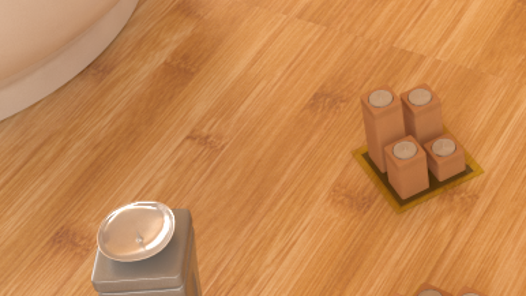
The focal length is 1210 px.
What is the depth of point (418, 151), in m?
1.627
